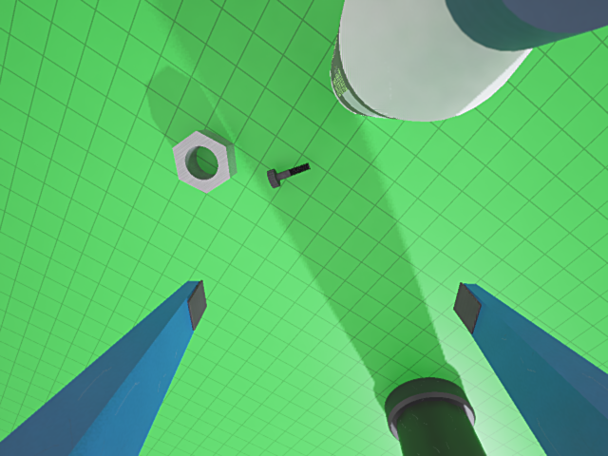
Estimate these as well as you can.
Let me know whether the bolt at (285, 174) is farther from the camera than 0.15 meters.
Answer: Yes
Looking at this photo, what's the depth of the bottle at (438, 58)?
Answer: Looks like 0.063 meters.
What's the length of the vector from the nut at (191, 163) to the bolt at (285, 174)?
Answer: About 0.071 meters.
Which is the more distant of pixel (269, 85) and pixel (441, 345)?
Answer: Pixel (441, 345).
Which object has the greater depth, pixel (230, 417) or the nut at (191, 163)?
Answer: It's pixel (230, 417).
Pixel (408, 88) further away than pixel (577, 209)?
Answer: No
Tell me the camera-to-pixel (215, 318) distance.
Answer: Pixel (215, 318) sits about 0.283 meters away.
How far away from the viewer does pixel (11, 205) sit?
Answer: Roughly 0.247 meters.
